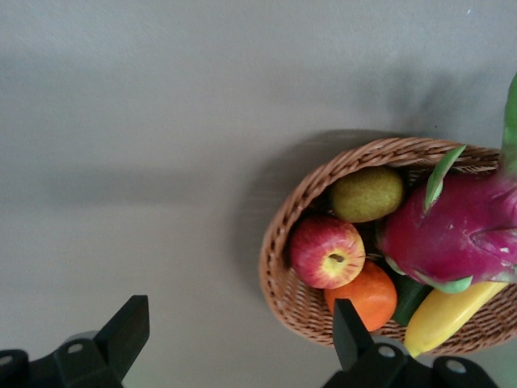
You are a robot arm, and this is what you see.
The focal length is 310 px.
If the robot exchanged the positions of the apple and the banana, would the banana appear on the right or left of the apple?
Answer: Left
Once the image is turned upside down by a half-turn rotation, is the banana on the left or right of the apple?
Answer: Left
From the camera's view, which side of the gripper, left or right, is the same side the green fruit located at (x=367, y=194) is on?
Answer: Right
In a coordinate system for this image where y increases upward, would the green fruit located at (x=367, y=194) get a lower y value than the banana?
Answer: No
